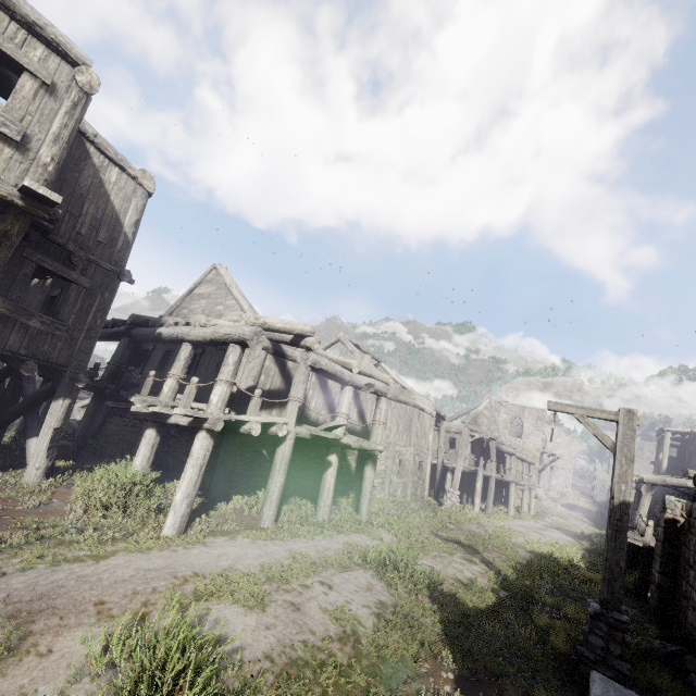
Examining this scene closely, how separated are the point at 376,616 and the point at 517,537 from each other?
46.3 feet

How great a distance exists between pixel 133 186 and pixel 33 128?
3457 mm

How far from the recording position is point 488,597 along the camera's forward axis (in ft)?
25.8

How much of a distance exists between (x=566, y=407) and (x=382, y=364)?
60.5 feet

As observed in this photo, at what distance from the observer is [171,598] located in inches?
195

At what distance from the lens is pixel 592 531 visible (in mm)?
31281

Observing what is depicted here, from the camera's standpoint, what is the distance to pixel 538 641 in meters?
6.88

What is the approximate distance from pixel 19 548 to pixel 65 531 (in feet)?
2.86

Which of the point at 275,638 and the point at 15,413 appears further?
the point at 15,413

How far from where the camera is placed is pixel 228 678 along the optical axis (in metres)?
3.82

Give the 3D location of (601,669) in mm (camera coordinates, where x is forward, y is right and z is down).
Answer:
(5680, 4144, 5245)

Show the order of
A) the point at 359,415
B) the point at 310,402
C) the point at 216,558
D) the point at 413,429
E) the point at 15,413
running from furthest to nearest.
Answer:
the point at 413,429 → the point at 359,415 → the point at 310,402 → the point at 15,413 → the point at 216,558

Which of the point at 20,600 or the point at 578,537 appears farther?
the point at 578,537

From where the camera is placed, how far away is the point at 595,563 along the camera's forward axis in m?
16.5

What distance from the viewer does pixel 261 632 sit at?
468cm

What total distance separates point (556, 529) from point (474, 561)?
19.9 meters

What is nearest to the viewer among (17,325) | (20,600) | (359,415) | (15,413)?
(20,600)

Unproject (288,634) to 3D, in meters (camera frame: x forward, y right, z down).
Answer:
(4.77, -0.81, 3.92)

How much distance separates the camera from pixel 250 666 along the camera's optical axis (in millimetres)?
3986

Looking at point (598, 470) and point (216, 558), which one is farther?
point (598, 470)

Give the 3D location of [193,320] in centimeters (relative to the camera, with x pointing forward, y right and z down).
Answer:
(1088, -484, -87)

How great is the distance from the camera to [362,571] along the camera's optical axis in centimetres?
763

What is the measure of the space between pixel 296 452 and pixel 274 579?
683 cm
